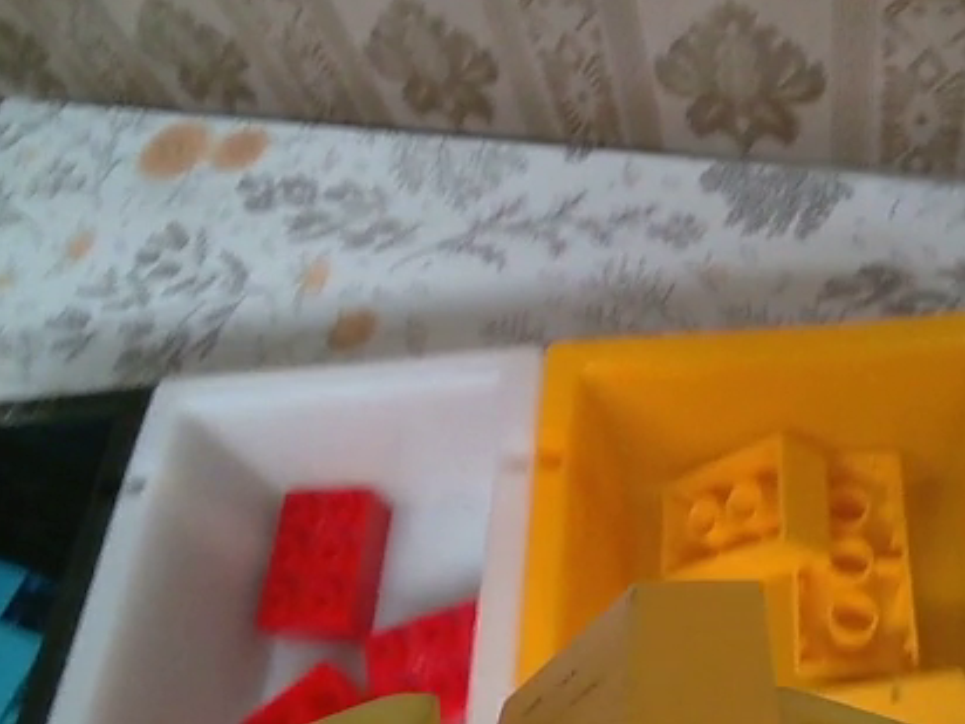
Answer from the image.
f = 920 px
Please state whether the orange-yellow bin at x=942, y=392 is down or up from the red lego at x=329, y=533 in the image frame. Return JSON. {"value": "up"}
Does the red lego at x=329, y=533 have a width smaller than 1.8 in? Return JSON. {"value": true}
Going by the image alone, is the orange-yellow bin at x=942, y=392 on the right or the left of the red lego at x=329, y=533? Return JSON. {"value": "right"}
